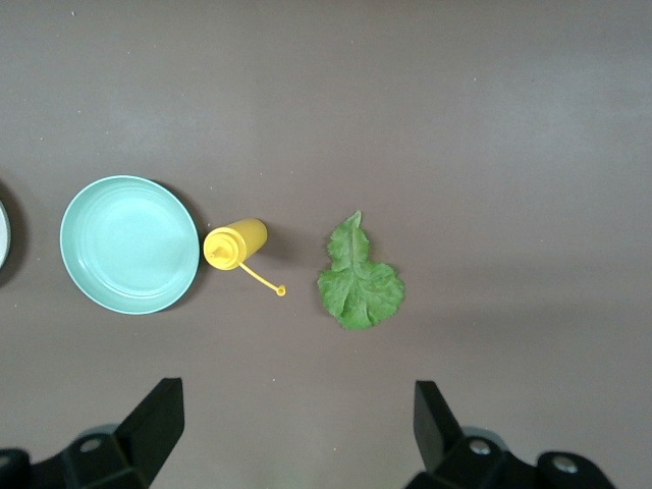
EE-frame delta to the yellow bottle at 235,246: 9 cm to the left, 3 cm up, 26 cm forward.
